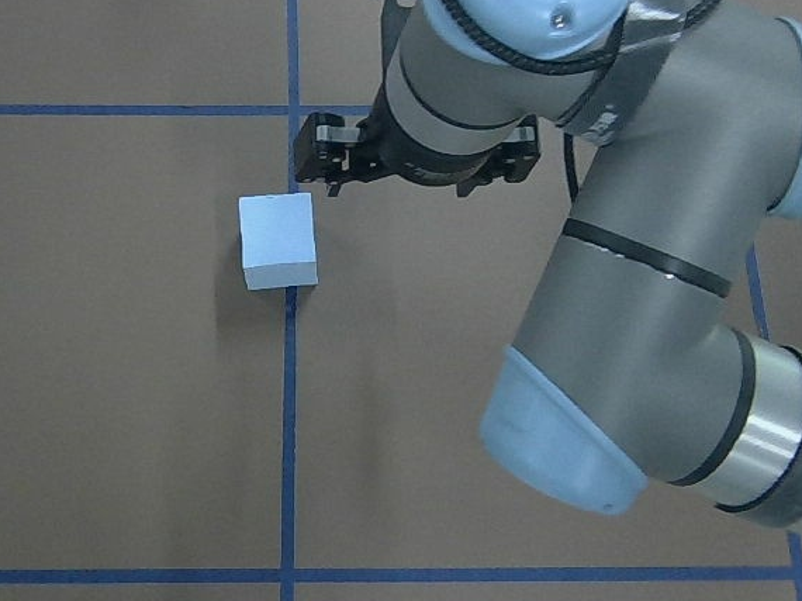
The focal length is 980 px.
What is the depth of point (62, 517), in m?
0.769
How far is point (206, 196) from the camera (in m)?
0.864
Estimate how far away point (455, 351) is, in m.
0.816
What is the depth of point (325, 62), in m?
0.919
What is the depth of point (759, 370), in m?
0.413
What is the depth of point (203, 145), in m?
0.887
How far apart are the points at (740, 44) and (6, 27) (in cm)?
71.7
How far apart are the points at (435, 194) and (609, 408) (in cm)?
47.1
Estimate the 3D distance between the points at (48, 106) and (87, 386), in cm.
26.4
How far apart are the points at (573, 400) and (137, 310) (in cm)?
49.7
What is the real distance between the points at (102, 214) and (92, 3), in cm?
21.7
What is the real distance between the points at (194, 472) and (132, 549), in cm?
7.4
